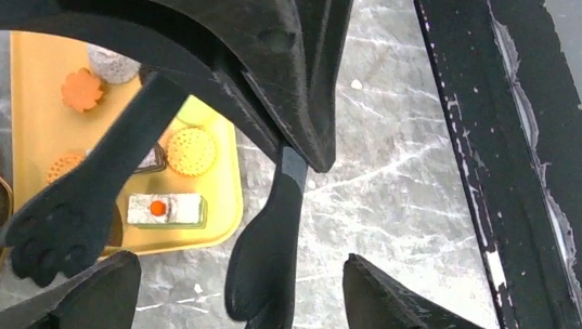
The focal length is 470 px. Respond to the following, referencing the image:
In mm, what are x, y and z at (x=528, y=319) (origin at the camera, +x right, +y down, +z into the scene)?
(202, 133, 403)

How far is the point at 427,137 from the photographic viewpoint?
447 millimetres

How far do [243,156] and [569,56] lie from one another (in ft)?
1.043

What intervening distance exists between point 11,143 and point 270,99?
43.6 cm

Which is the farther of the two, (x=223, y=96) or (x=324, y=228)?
(x=324, y=228)

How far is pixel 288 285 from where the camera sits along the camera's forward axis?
5.41 inches

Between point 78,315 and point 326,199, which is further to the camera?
point 326,199

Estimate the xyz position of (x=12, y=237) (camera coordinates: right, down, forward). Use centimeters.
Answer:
(-9.8, 2.6, 15.6)

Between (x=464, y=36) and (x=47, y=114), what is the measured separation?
418 mm

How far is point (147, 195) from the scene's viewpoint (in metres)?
0.403

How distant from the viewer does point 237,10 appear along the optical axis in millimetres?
87

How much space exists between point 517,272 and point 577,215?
7.2 cm

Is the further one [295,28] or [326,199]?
[326,199]

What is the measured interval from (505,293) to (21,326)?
414 mm

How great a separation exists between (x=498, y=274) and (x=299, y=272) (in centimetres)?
17.3

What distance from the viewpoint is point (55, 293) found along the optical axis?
0.096m

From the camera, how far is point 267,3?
8.6 cm

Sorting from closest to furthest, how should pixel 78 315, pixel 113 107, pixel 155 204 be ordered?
pixel 78 315 < pixel 155 204 < pixel 113 107

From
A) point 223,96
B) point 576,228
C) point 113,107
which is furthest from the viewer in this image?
point 113,107

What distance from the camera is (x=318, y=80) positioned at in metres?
0.145

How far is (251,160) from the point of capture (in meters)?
0.448

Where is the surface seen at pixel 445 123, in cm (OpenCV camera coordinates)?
(14.3, -3.7, 45.0)

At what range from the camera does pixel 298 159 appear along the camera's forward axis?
0.156 meters
